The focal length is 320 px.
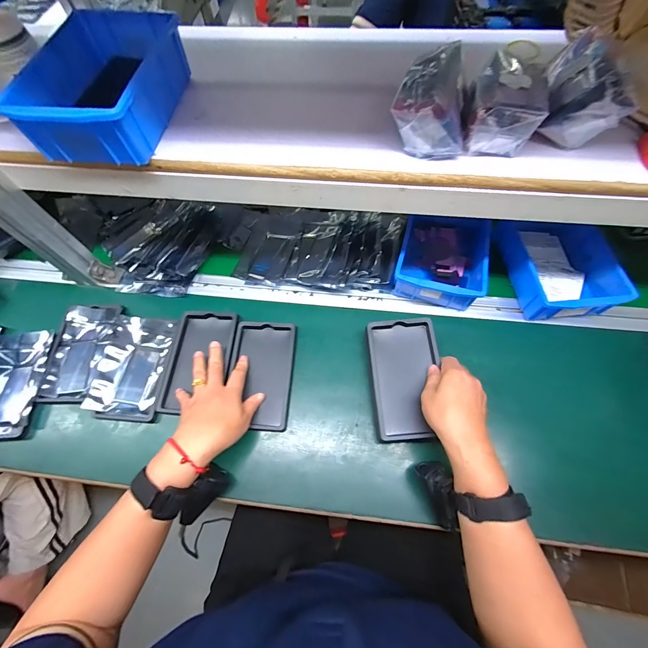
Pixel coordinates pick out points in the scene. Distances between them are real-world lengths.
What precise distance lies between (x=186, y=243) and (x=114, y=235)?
16.3cm

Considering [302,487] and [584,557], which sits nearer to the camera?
[302,487]

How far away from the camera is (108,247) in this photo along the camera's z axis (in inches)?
23.16

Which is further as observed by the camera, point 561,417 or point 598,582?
point 598,582

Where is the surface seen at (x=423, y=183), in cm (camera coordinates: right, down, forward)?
(10.8, -15.2, 34.7)

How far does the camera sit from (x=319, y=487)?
41.7 cm

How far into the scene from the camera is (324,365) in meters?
0.49

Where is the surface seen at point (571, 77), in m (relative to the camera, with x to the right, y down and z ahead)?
(0.252, -0.252, 0.327)

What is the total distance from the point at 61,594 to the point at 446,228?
2.264 ft

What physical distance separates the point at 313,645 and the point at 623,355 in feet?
1.75

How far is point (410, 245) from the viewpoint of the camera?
571mm

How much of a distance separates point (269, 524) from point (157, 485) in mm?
226

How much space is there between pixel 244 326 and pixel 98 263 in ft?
0.94

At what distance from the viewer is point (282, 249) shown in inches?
22.22

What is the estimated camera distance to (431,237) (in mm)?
575

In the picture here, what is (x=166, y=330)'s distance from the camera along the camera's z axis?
1.649 feet

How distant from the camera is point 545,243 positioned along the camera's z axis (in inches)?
21.76

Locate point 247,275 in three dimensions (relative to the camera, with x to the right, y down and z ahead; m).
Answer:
(-0.134, -0.084, 0.559)

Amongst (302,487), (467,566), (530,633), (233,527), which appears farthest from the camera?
(233,527)

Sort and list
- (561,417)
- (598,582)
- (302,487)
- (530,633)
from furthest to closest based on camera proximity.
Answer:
(598,582)
(561,417)
(302,487)
(530,633)

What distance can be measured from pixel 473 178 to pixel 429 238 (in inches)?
9.39

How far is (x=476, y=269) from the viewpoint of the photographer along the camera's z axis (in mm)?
531

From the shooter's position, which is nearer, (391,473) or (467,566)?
(467,566)
